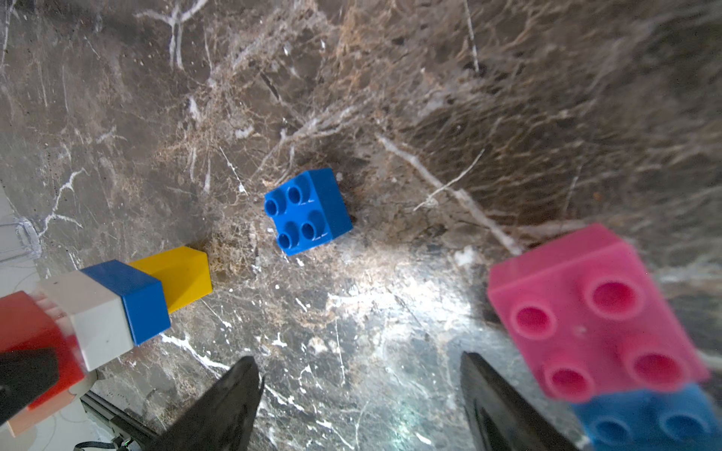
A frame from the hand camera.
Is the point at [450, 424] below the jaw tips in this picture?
yes
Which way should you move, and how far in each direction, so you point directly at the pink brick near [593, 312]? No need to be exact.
right: 5 centimeters, up: 4 centimeters
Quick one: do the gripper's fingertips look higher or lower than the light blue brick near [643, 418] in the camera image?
higher
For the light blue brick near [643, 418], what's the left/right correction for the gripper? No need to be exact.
right: 8 centimeters
